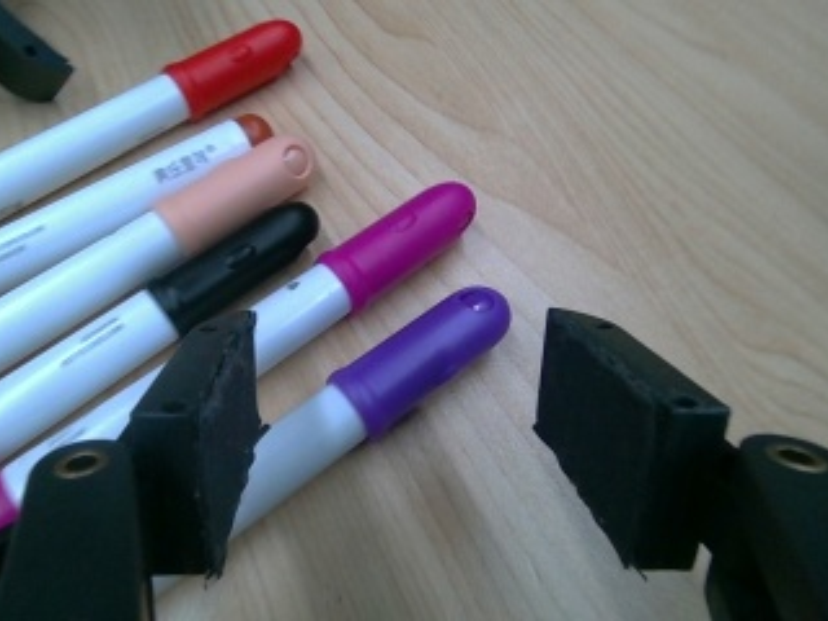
A straight line from the magenta marker at pixel (368, 265) to the magenta cap at pixel (423, 226) would be 1.8 centimetres long.
The estimated width of the magenta cap at pixel (423, 226) is 1.5 centimetres.
The camera is separated from the magenta cap at pixel (423, 226) by 14.3 centimetres.
The magenta marker at pixel (368, 265) has a depth from the camera of 13.7 centimetres.
